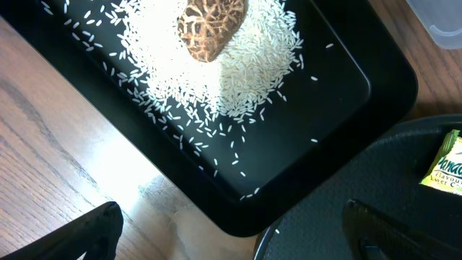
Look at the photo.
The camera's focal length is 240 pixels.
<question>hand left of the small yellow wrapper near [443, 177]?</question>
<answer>Yep</answer>
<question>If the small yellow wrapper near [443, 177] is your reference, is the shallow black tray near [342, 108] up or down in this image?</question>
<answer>Up</answer>
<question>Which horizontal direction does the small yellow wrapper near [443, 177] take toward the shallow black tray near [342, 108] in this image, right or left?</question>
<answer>Left</answer>
